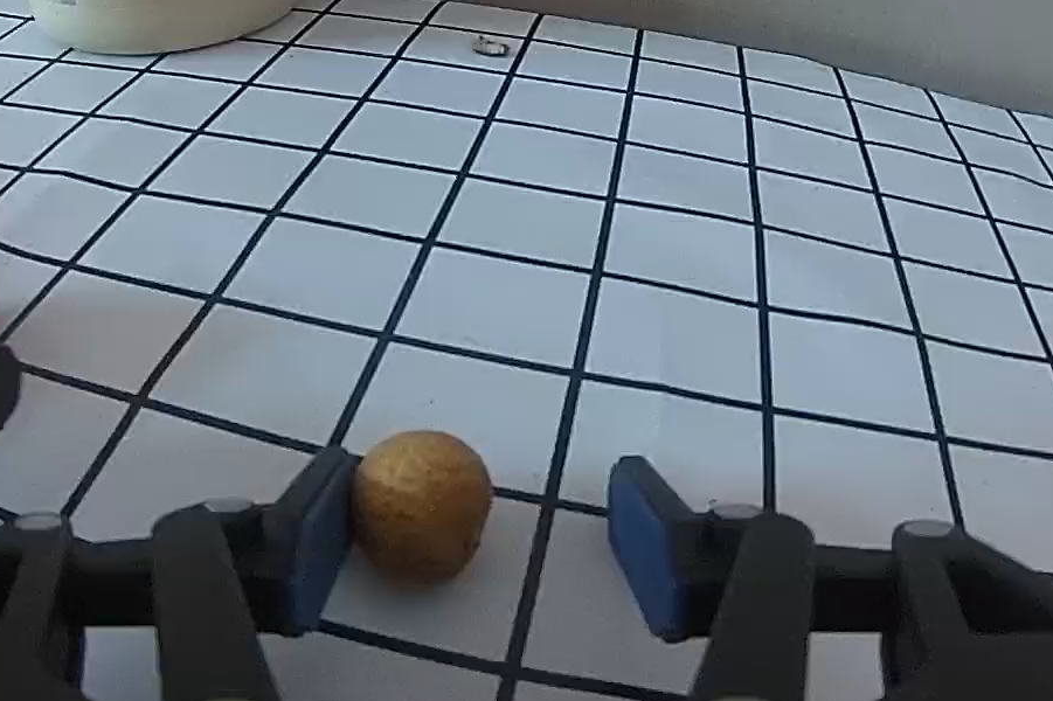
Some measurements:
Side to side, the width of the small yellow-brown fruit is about 0.022 meters.
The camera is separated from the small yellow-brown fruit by 0.132 meters.
